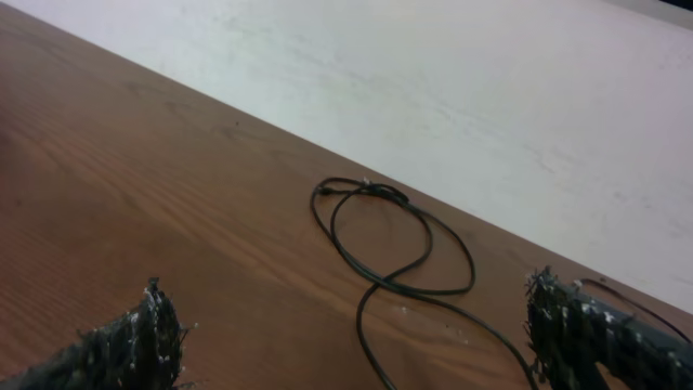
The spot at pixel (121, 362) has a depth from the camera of 2.9 inches.
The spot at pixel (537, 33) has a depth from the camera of 19.0 inches.
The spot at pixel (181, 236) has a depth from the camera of 13.5 inches.
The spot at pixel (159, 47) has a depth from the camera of 27.0 inches.
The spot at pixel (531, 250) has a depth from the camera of 22.1 inches.
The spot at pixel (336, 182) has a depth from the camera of 21.3 inches.
